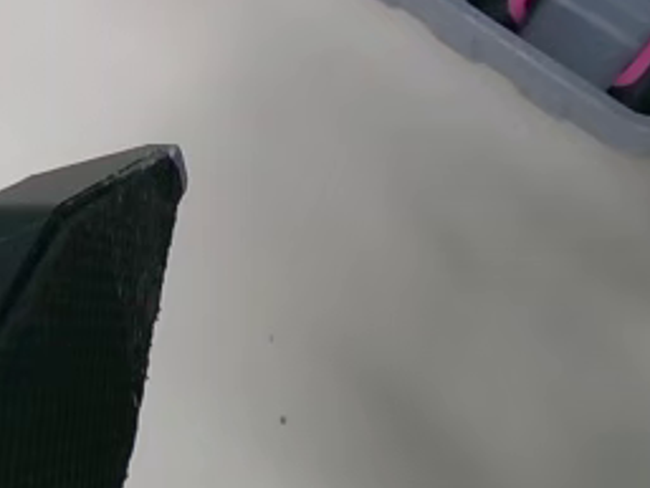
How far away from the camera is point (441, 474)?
201 mm

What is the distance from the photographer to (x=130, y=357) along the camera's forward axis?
9.0 centimetres

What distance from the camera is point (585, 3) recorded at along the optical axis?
0.760 feet

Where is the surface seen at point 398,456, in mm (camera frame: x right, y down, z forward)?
(15, 41, 203)

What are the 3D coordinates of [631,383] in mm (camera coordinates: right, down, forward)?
(63, 28, 203)

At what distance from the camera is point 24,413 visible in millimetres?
71

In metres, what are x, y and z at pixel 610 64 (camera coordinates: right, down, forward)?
(0.067, -0.042, 0.225)

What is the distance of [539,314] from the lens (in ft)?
0.69

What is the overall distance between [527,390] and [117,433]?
0.435 feet

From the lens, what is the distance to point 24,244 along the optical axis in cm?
7.4

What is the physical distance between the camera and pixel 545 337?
8.19 inches

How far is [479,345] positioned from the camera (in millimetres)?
209

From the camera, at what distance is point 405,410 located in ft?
0.68
